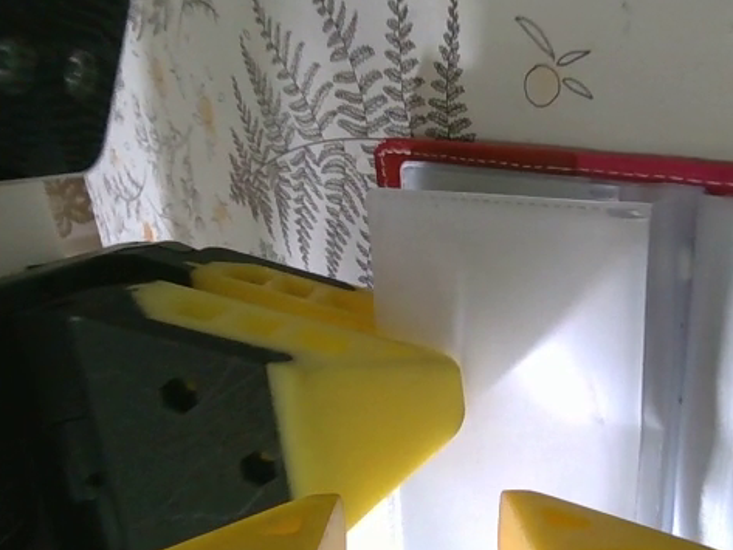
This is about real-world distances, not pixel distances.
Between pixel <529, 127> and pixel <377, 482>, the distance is 7.3 centimeters.
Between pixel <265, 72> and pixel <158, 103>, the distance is 12.7 centimeters.
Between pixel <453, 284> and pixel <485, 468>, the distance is 4.2 centimeters.
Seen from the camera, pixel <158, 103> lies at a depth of 31.2 centimeters.
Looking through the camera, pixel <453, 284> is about 12.1 centimeters away.
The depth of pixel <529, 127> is 11.8 centimeters.
